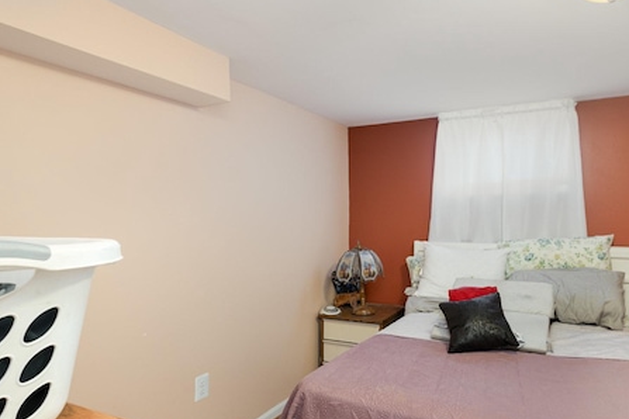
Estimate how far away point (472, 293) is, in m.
2.510
